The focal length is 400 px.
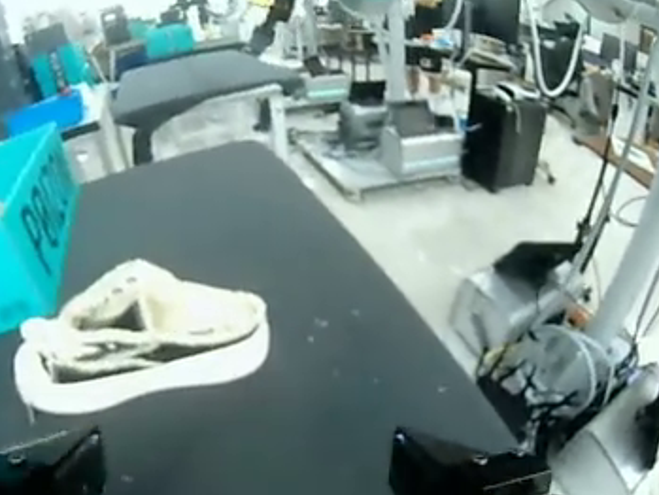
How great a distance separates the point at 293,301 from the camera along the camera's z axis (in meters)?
0.439

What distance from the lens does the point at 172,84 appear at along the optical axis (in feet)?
4.761

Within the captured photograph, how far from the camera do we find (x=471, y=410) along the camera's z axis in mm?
329

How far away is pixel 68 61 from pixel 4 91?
383 mm

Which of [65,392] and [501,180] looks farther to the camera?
[501,180]

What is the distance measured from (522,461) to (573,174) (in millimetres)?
3136

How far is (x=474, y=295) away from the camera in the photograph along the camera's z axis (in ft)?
3.655

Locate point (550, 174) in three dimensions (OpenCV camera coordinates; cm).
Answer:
(152.8, -52.6, 240.7)

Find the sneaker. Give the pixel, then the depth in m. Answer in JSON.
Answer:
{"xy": [142, 339], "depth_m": 0.273}

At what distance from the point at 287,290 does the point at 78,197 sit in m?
0.504

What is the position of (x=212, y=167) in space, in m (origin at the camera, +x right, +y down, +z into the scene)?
(-0.219, -0.158, 0.736)

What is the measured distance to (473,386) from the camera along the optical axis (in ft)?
1.153

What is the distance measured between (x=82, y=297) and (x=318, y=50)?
3919 millimetres

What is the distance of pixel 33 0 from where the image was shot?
3.195 metres

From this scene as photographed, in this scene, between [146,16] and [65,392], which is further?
[146,16]

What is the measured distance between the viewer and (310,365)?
368mm

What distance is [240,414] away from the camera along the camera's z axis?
321 mm

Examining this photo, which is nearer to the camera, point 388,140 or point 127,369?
point 127,369
